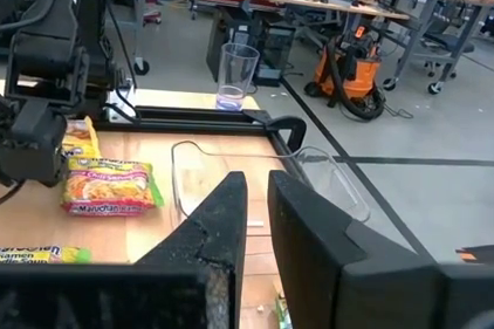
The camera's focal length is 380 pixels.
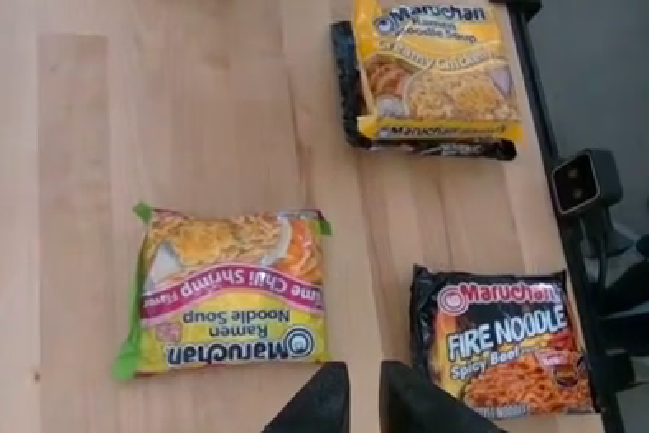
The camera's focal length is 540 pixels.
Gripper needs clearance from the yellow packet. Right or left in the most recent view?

Left.

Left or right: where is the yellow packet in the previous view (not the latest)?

Left.

